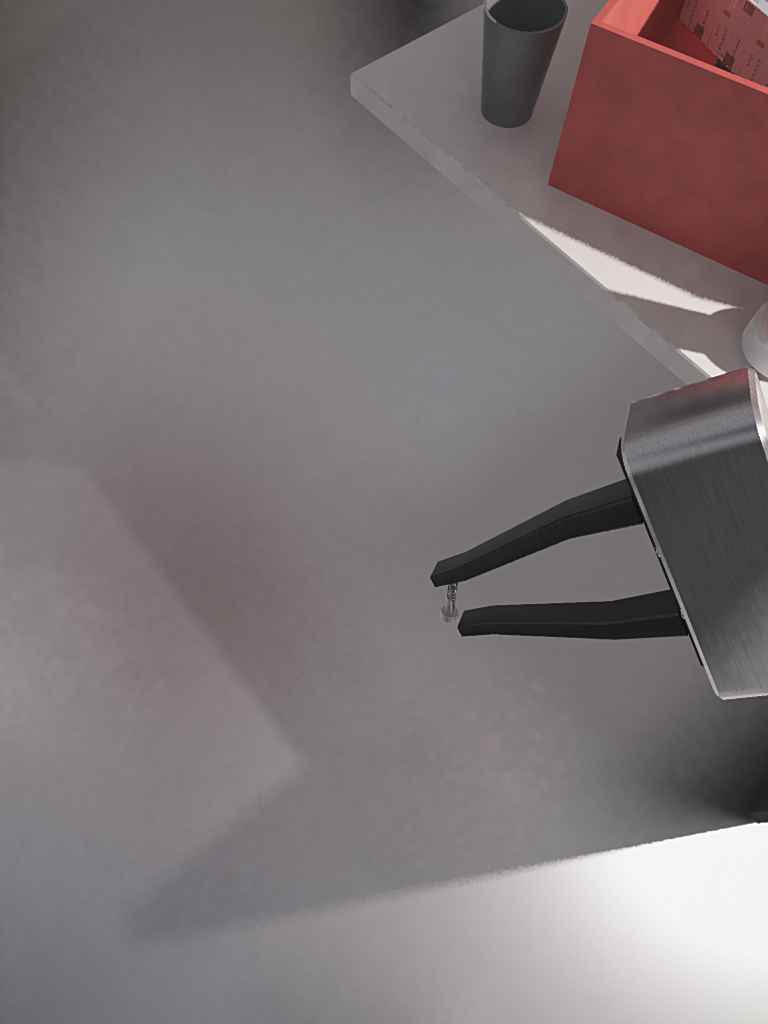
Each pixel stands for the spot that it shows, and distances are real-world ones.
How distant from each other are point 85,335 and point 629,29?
114.3cm

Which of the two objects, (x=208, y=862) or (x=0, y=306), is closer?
(x=208, y=862)

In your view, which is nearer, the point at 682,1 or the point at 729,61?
the point at 729,61

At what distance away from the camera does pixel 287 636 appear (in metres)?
1.262

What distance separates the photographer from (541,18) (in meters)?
0.776

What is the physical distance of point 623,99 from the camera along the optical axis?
67.8 centimetres

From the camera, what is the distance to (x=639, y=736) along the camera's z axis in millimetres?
1205

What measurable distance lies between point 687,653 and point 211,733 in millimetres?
791

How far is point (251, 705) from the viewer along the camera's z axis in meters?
1.214

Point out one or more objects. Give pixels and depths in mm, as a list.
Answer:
- bolt (450, 609): 402 mm

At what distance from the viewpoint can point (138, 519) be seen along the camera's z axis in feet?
4.411

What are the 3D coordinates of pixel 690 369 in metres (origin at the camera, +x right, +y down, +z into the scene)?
(0.289, -0.134, 0.712)

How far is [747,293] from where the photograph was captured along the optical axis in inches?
29.16

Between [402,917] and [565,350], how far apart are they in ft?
3.472

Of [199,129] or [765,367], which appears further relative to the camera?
[199,129]

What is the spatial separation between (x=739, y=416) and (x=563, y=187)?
1.957 ft

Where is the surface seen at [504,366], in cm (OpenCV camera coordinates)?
(23.9, -28.8, 149.6)

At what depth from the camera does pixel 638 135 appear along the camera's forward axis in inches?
27.45
